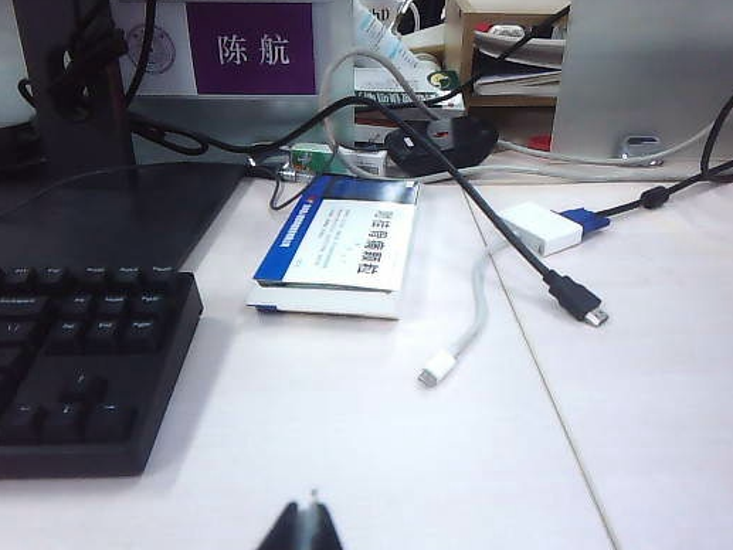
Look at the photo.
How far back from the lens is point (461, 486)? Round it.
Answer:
Roughly 12 inches.
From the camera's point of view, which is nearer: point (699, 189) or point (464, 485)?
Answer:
Point (464, 485) is in front.
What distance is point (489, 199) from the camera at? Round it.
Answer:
Roughly 23 inches from the viewpoint.
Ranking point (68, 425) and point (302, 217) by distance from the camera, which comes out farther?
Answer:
It's point (302, 217).
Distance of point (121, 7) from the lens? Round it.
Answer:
Around 21 inches.
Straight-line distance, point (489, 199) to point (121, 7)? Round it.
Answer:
That's roughly 14 inches.
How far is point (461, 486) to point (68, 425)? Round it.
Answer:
Close to 7 inches.
